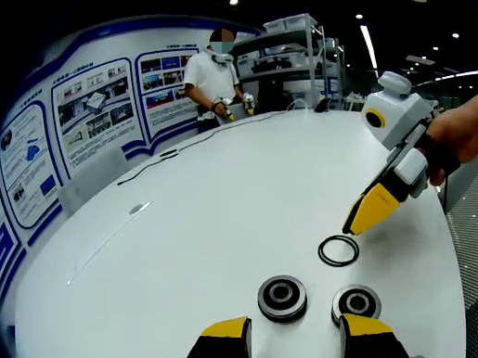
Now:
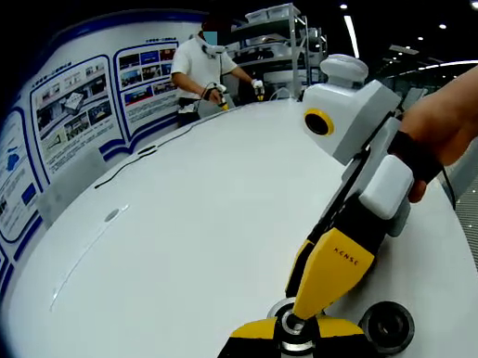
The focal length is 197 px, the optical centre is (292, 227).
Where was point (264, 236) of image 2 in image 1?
[269, 229]
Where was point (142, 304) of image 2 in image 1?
[162, 279]
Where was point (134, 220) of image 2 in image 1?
[158, 213]
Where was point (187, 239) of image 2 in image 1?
[205, 230]
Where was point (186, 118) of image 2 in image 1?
[204, 124]
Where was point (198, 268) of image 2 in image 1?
[213, 252]
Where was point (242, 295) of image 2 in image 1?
[247, 273]
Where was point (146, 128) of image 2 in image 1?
[166, 131]
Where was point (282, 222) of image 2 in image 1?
[286, 218]
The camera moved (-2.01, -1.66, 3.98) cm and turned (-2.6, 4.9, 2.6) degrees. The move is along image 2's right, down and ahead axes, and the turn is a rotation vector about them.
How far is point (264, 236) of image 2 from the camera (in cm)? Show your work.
Match in image 1: (269, 229)
Lens distortion: small
Corrected for the turn = (269, 229) rotated by (2.6, -4.9, -2.6) degrees = (252, 221)
Shift in y = 221 - 236 = -15 px
Pixels from centre = 221 - 227 = -6 px
Depth = (focal length * move down - pixels from centre * move ahead) / shift = (197 * (-1.66) - (-6) * 3.98) / (-15) = (-327.02 - (-23.88)) / (-15) = -303.14 / (-15) = 20.2 cm
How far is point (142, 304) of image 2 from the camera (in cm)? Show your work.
Match in image 1: (162, 279)
Lens distortion: too large to triangulate
Depth by eye ~ 14.6 cm
